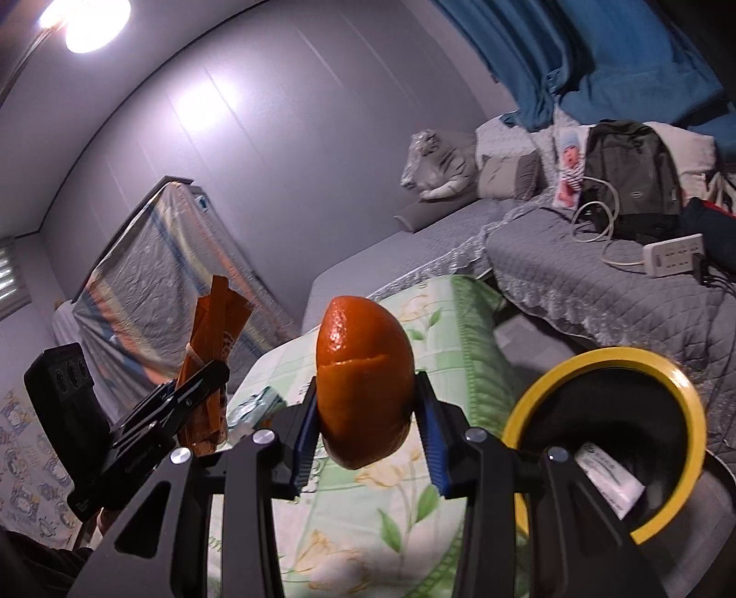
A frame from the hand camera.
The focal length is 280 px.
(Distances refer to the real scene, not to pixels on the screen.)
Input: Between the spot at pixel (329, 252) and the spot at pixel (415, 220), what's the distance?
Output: 27.2 in
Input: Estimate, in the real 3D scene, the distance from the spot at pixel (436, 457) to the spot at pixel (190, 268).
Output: 70.5 in
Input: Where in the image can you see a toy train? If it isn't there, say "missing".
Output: missing
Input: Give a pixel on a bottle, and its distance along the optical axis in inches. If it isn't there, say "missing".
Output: missing
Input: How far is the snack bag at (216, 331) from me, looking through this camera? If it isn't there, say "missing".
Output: 7.1 in
